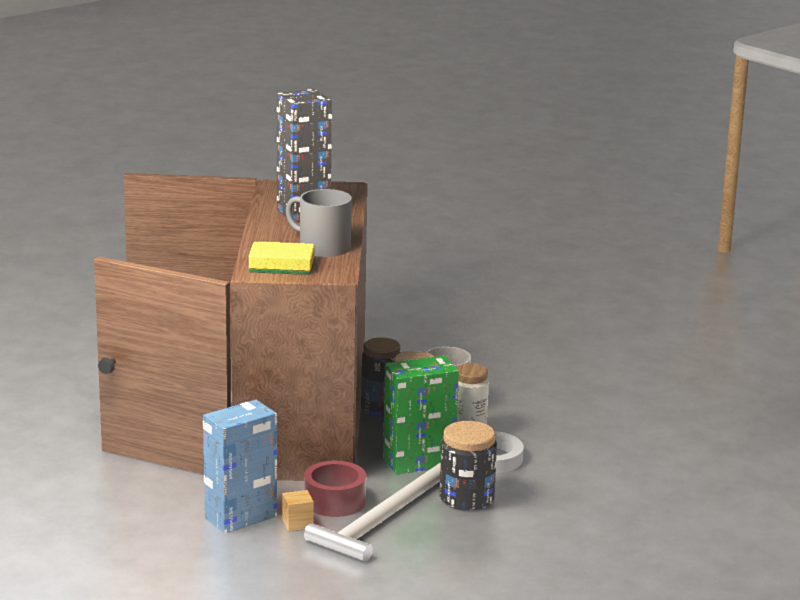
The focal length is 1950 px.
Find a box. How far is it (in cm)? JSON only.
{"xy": [302, 146], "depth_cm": 325.8}
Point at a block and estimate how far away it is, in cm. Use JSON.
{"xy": [298, 510], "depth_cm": 302.3}
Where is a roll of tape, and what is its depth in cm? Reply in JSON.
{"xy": [336, 488], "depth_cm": 306.6}
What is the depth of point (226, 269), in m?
3.571
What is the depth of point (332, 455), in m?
3.169
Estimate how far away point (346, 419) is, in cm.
314.4
